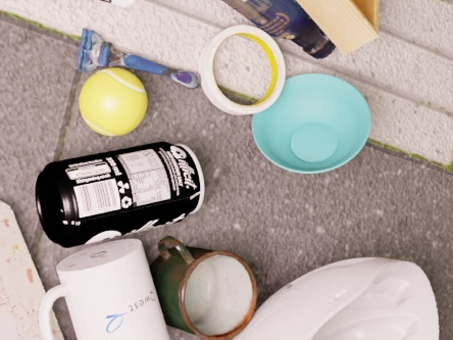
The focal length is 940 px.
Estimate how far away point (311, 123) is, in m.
0.972
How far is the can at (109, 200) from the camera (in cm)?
88.5
